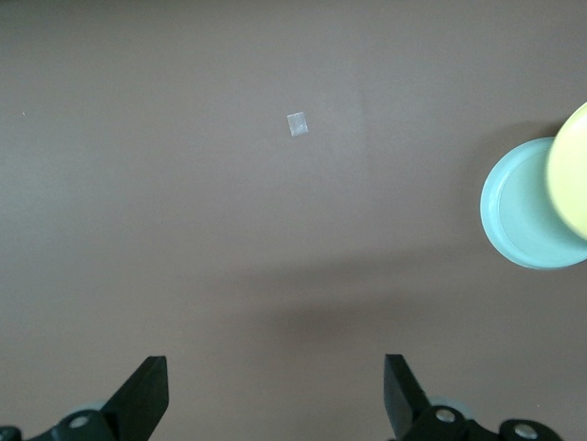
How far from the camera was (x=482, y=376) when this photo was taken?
1.729ft

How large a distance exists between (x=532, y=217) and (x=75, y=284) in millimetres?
685

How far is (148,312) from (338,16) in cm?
51.8

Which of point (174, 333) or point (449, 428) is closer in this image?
point (449, 428)

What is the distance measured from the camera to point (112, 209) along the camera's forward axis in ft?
1.858

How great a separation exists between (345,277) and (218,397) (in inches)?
11.09

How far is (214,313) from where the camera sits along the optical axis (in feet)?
1.853

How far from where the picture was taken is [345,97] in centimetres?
51.0

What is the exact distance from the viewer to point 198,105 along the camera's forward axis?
0.535 meters

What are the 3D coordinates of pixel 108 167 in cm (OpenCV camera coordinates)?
(-28.1, -8.1, 56.0)

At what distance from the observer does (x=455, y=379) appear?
20.94 inches

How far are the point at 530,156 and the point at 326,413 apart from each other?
0.471m

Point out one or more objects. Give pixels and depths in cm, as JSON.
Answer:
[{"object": "yellow plate", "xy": [582, 168], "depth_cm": 38.7}, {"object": "green plate", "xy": [523, 215], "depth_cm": 48.5}]

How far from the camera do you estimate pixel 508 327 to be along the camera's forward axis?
0.517 m

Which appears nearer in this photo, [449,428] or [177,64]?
[449,428]

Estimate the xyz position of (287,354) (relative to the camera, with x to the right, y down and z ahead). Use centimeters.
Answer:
(-0.9, 20.4, 55.8)

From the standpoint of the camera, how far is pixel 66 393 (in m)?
0.608

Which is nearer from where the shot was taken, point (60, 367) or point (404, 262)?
point (404, 262)
